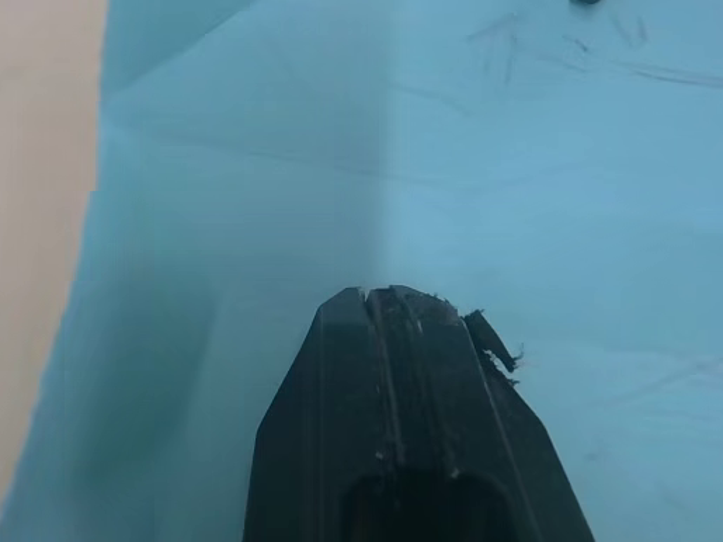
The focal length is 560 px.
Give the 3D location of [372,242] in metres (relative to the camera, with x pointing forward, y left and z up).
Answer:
(0.101, -0.002, 0.005)

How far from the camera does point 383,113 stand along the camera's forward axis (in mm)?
108

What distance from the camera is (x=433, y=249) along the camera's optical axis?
0.330 feet

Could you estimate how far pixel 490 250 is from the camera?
0.100 metres

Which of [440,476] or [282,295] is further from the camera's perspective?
[282,295]

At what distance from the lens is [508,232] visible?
101mm

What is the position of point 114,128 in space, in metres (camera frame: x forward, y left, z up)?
(0.104, 0.048, 0.028)

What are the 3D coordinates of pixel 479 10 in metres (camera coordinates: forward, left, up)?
(0.115, -0.025, 0.055)

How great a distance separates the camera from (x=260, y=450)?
0.206ft

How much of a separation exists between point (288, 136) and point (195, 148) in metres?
0.018

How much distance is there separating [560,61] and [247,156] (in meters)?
0.065

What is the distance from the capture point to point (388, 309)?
0.256 ft

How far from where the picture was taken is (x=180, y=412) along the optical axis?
0.278 feet

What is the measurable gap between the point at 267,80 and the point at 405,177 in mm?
34

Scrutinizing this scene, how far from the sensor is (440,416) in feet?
0.204

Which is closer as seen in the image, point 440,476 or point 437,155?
point 440,476

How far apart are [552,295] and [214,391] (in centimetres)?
5.9

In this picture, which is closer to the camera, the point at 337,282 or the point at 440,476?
the point at 440,476

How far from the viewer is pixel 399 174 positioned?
10.4cm

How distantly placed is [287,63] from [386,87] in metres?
0.021

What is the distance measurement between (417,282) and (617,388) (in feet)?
0.119
